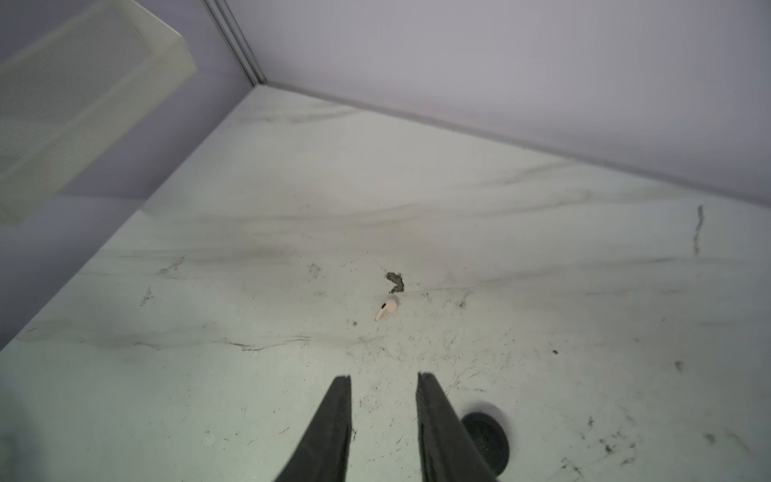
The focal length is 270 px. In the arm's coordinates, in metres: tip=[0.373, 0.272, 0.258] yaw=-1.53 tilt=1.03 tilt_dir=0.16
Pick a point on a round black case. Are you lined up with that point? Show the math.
Round black case: pixel (485, 432)
Spot straight below the gripper: (423, 408)
Gap right in the picture ≈ 0.058 m
Gap up in the picture ≈ -0.019 m
Picture right, in the arm's axes = (cos(yaw), sin(yaw)) = (cos(-1.53), sin(-1.53)) = (0.041, -0.999)
Picture up, in the arm's axes = (-sin(yaw), cos(yaw)) = (0.999, 0.041)
Move = gap right × picture right + gap up × picture up = 0.058 × (0.041, -0.999) + (-0.019) × (0.999, 0.041) = (-0.017, -0.059) m
New position = tip + move = (0.373, 0.272) + (-0.017, -0.059) = (0.356, 0.213) m
Length of the move = √((-0.017)² + (-0.059)²) = 0.061 m
Lined up (within 0.02 m)? 0.061 ≥ 0.02, so no
